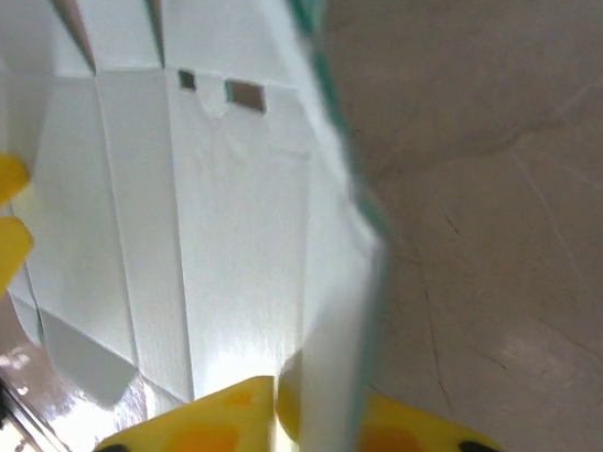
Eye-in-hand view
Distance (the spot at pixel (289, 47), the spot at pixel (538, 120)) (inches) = 2.4
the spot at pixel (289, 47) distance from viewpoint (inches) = 4.5
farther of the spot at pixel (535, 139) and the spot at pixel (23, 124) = spot at pixel (23, 124)
